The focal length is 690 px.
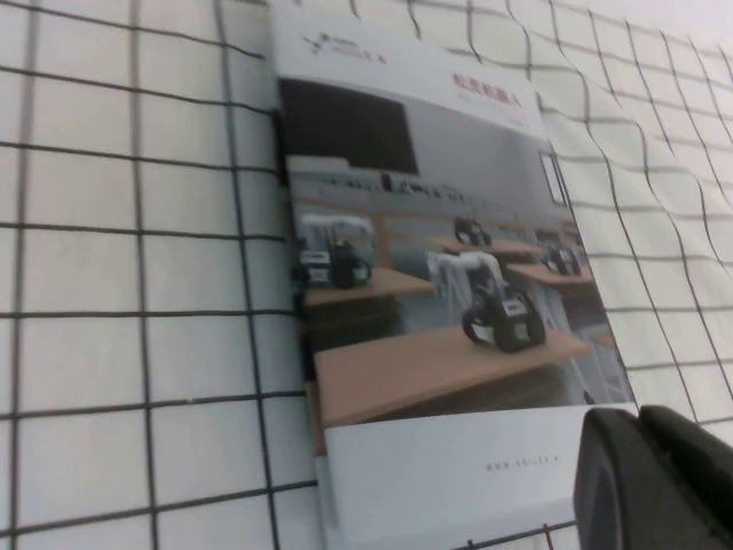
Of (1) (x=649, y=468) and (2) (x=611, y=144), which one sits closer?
(1) (x=649, y=468)

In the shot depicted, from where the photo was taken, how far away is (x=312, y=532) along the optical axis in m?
0.331

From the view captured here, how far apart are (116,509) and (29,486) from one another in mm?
35

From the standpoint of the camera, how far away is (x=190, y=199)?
1.214 feet

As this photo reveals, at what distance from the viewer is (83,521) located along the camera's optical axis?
28.2 cm

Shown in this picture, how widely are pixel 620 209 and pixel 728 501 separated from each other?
0.538 m

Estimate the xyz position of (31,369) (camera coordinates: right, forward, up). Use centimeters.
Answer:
(-14.0, 29.6, -3.3)

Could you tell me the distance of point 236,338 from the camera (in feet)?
1.150

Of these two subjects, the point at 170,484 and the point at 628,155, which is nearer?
the point at 170,484

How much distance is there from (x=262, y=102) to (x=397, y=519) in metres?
0.253

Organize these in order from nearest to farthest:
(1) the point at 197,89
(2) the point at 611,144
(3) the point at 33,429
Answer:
(3) the point at 33,429 → (1) the point at 197,89 → (2) the point at 611,144

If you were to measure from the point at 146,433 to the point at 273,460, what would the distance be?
6.1 centimetres

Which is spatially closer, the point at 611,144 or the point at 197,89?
the point at 197,89

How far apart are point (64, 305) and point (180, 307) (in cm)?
5.2

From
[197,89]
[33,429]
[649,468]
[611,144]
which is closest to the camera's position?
[649,468]

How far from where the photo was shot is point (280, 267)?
1.252ft

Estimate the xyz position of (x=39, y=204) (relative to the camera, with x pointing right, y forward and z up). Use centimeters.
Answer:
(-15.0, 32.7, 4.0)

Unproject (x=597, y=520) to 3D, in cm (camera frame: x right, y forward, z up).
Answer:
(3.4, 10.3, -3.4)

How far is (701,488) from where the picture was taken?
0.283 feet

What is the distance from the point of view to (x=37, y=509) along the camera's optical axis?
0.904 ft

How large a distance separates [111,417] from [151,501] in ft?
0.131

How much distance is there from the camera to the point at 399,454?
0.342m

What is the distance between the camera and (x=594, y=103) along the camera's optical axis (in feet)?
2.035
